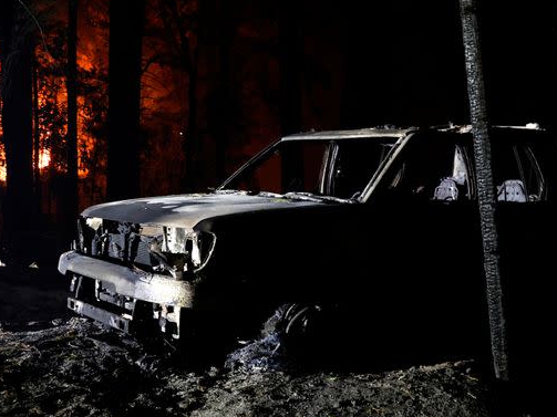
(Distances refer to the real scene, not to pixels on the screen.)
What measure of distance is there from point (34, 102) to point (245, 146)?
511 inches

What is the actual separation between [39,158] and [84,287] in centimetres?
2360

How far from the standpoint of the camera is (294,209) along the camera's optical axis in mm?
4306

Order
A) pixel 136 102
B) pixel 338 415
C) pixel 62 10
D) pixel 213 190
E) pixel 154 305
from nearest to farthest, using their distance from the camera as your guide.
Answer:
pixel 338 415 → pixel 154 305 → pixel 213 190 → pixel 136 102 → pixel 62 10

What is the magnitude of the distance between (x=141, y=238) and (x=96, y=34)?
2711 cm

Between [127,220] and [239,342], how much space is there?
1.16 m

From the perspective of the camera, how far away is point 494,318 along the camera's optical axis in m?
3.37

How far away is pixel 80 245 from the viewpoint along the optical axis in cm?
523

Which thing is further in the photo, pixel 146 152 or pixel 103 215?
pixel 146 152

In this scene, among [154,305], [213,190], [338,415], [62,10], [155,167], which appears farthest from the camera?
[155,167]

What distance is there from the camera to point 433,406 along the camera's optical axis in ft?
11.7

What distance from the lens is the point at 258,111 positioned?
33.7 metres

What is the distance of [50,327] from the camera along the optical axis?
20.1ft

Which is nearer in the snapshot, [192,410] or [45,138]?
[192,410]

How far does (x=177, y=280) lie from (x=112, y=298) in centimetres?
85

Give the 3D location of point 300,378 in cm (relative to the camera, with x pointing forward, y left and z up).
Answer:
(411, -14, -109)

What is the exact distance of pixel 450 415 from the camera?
11.3 feet

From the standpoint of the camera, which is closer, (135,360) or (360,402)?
(360,402)

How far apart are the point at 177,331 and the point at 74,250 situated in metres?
1.71

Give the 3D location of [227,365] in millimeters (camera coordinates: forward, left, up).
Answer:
(4449, 352, -1084)

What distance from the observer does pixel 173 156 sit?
1232 inches

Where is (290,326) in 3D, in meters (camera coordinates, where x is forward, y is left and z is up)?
(4.09, -0.08, -0.75)

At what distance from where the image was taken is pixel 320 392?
12.7 feet
